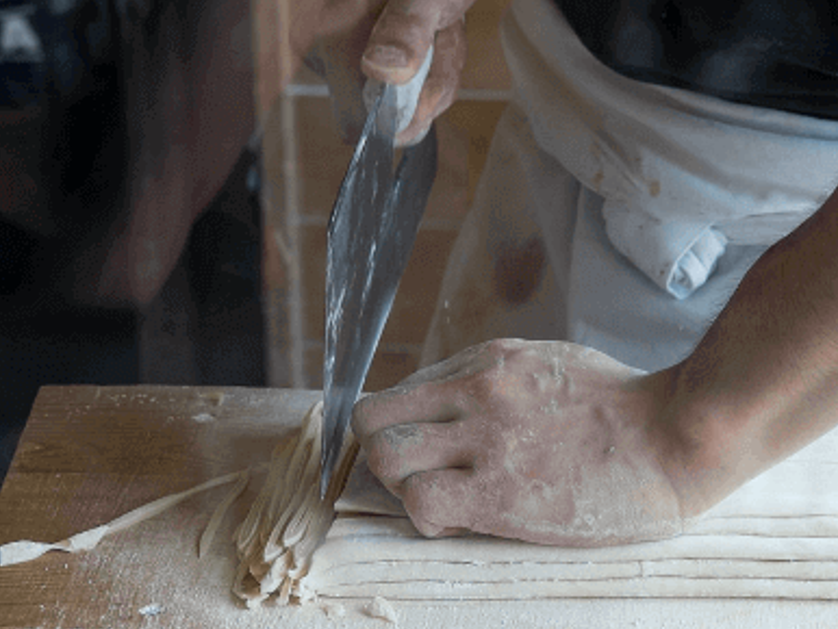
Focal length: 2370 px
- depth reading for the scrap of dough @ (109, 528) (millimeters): 767
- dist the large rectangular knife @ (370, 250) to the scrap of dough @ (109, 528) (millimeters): 123
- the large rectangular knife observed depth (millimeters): 766
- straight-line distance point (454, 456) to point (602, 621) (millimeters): 67
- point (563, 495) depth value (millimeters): 709
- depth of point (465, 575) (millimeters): 723
